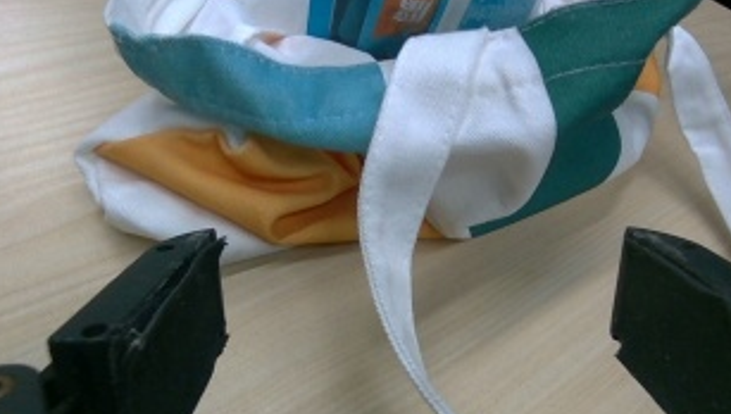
- Looking at this photo, what's the depth of point (x=348, y=146)?
- roughly 165 millimeters
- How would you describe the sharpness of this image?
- The image is somewhat soft and grainy, although the main shapes remain clearly discernible.
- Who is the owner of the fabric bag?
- The photograph does not show who owns the bag, so I cannot tell.
- delta depth point (x=36, y=258) vs the strap at (x=398, y=291)?
- roughly 26 millimeters
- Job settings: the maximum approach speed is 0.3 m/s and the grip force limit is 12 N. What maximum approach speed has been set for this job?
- The maximum approach speed has been set to 0.3 m/s.
- How far are point (x=225, y=362) and point (x=151, y=117) from each other?
- roughly 93 millimeters
- The strap at (x=398, y=291) to point (x=210, y=262), how far?
- roughly 72 millimeters
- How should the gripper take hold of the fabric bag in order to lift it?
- It should close gently yet firmly on the white strap and lift slowly, keeping the bag's opening upright so that its contents do not fall out.
